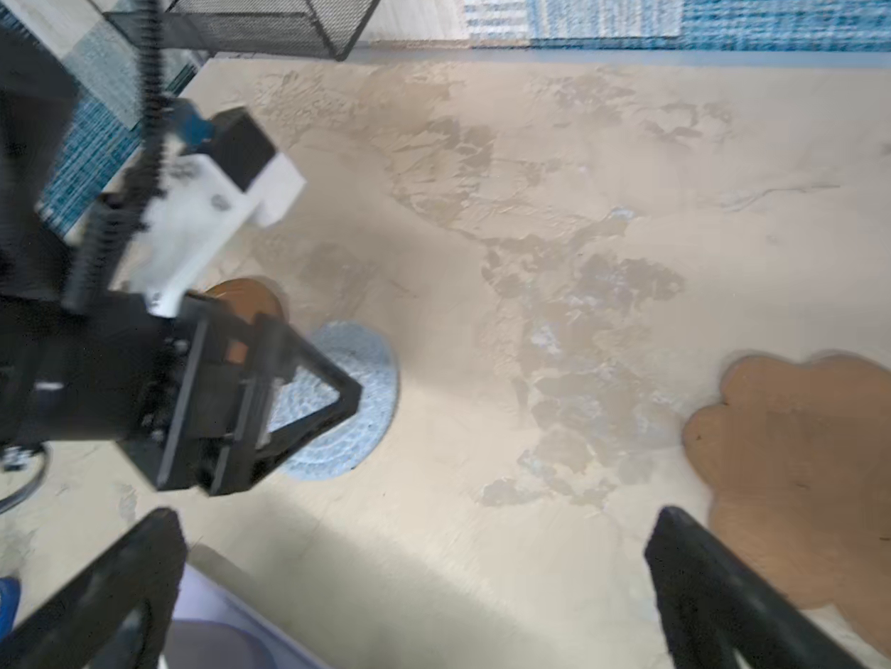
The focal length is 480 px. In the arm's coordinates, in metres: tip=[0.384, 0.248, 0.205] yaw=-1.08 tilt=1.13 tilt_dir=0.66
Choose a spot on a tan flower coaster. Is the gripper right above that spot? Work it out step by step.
Tan flower coaster: pixel (864, 512)
Going straight down, the gripper lands at: (538, 603)
Offset right in the picture ~ 0.148 m
Offset up in the picture ~ 0.026 m
Picture right, in the arm's axes = (cos(yaw), sin(yaw)) = (cos(-1.08), sin(-1.08)) = (0.471, -0.882)
Picture up, in the arm's axes = (-sin(yaw), cos(yaw)) = (0.882, 0.471)
Move = offset right * picture right + offset up * picture up = 0.148 * (0.471, -0.882) + 0.026 * (0.882, 0.471) = (0.093, -0.118) m
New position = tip + move = (0.384, 0.248) + (0.093, -0.118) = (0.477, 0.130) m
Length of the move = sqrt(0.093**2 + (-0.118)**2) = 0.150 m
Lined up (within 0.02 m)? 0.150 >= 0.02, so no
